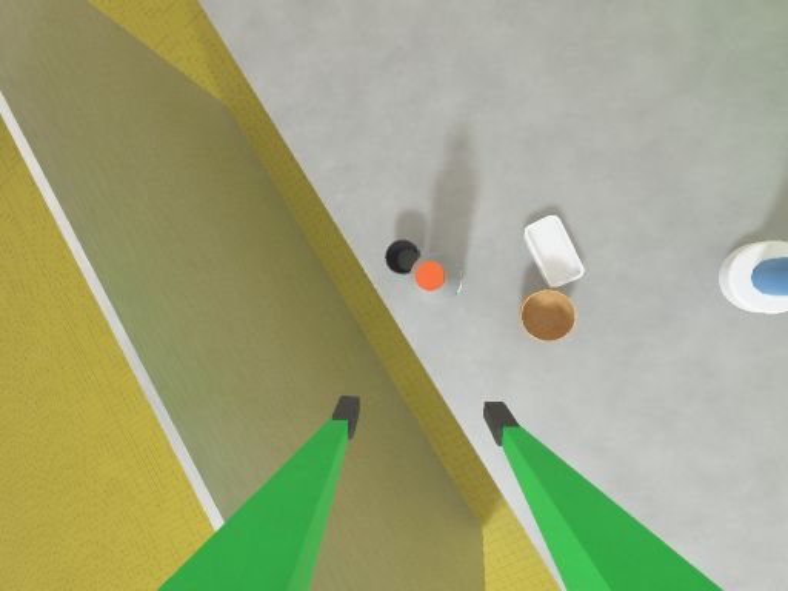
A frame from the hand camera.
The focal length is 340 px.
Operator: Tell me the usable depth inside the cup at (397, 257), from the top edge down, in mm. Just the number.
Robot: 47
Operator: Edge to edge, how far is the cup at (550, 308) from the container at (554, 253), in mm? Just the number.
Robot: 10
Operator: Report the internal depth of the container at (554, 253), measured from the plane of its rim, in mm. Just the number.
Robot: 13
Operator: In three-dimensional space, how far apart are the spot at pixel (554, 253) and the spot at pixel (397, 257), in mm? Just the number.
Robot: 230
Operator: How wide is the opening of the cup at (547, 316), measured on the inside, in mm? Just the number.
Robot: 65
